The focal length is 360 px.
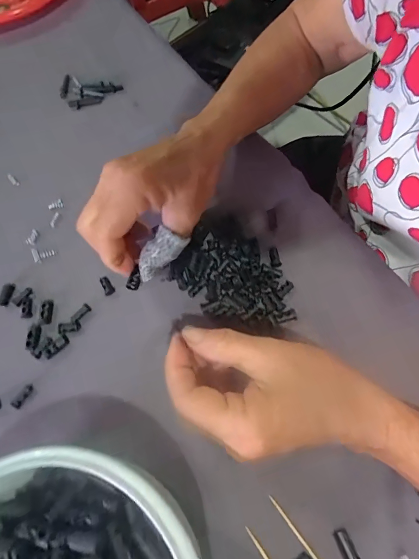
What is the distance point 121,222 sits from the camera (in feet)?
0.74

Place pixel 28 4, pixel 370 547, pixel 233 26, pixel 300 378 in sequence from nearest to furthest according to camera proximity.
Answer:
pixel 300 378, pixel 370 547, pixel 28 4, pixel 233 26

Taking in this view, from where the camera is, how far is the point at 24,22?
405 mm

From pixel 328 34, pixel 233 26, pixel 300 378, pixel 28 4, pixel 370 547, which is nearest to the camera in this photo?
pixel 300 378

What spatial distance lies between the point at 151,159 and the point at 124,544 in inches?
8.11

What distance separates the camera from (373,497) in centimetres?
24.7

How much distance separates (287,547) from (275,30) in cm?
39.1

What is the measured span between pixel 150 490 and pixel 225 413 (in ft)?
0.17

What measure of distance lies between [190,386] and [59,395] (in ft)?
0.40

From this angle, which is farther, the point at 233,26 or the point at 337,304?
the point at 233,26

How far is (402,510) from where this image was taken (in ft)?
0.81

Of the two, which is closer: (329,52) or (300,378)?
(300,378)

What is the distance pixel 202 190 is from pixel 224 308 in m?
0.10

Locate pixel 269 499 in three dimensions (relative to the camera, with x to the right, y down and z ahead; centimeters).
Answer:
(3.7, 13.6, 25.2)

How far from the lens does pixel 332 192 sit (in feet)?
1.31

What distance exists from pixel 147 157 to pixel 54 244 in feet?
0.47

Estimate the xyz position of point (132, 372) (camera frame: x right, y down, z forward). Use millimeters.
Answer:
(-58, 67, 284)

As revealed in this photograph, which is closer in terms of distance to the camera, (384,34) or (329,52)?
(384,34)

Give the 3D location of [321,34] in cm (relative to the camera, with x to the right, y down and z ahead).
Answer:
(9.4, -20.7, 27.6)

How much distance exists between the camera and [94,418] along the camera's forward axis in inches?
10.70

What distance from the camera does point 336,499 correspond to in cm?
25.0

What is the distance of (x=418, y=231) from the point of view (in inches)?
9.94

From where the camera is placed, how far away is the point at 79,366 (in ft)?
0.94
